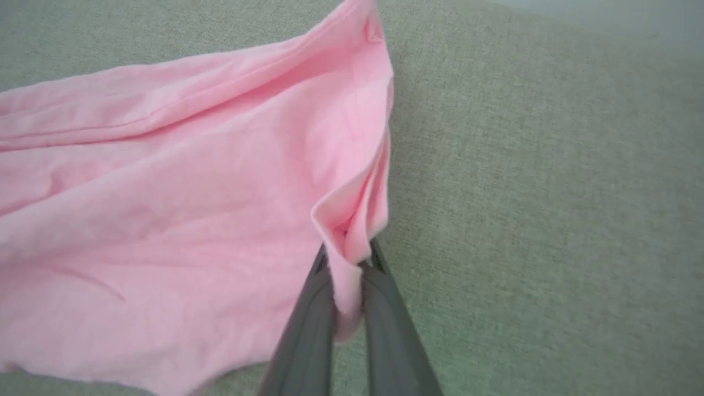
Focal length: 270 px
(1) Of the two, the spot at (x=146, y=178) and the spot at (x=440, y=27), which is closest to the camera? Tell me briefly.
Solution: Looks like the spot at (x=146, y=178).
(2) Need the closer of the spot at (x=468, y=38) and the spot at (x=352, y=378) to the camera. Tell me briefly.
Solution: That's the spot at (x=352, y=378).
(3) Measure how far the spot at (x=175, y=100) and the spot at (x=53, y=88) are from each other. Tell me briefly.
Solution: They're about 90 mm apart.
